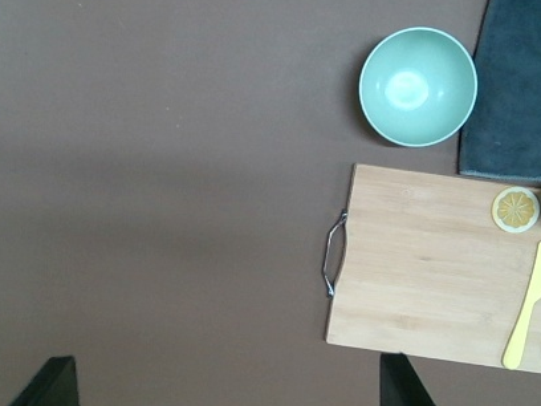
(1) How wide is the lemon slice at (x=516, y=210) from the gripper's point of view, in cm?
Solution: 5.7 centimetres
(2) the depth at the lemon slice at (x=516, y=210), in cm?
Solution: 63.0 centimetres
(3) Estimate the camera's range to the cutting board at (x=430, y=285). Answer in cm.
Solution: 64.7 centimetres
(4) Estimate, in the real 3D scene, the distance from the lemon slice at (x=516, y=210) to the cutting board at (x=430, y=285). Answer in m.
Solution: 0.141 metres
